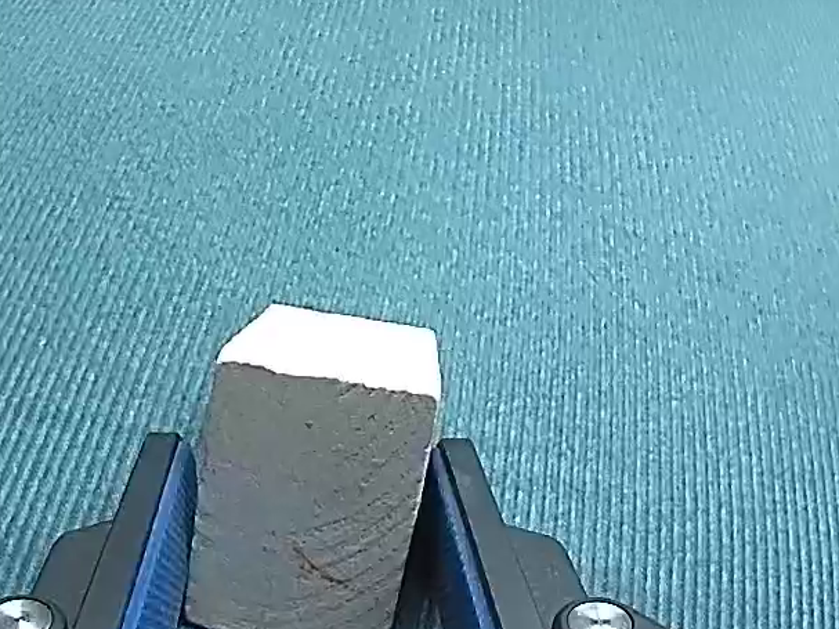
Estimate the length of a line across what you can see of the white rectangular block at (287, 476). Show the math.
True span ≈ 3.1 cm
Edges: (195, 461), (420, 498)
Apparent span = √((420 - 195)² + (498 - 461)²) = 228 px
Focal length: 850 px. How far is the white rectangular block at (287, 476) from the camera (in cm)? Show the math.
Distance from the camera = focal length × true span / apparent span = 850 × 3.1 / 228 = 11.6 cm
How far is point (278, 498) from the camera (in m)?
0.111
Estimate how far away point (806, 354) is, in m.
0.146
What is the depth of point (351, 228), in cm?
16.5
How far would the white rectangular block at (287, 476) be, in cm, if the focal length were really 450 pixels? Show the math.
Distance from the camera = focal length × true span / apparent span = 450 × 3.1 / 228 = 6.1 cm
